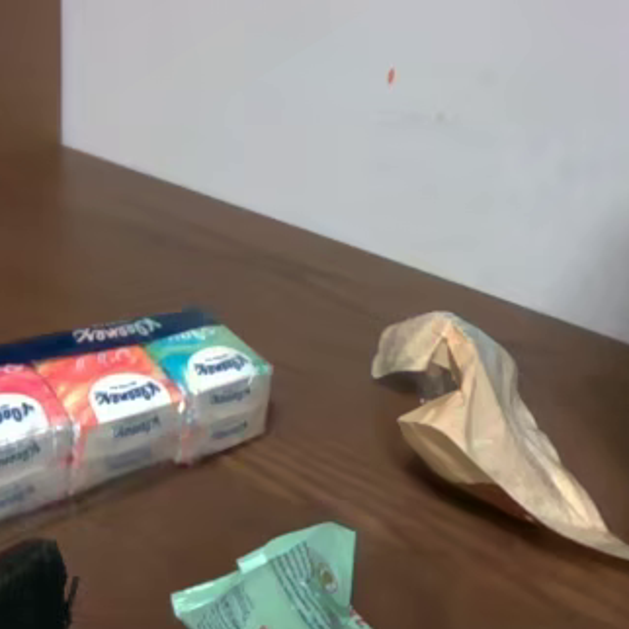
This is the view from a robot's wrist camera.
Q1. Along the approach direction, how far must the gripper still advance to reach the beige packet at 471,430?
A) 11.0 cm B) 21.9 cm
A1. B

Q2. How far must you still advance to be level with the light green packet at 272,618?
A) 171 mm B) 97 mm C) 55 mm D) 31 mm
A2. B

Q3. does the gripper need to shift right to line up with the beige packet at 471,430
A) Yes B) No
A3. A

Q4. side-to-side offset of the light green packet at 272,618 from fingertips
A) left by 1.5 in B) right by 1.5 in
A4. A

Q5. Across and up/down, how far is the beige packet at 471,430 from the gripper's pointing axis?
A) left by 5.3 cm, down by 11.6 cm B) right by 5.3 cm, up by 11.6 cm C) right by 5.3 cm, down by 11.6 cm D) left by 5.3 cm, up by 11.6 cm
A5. C

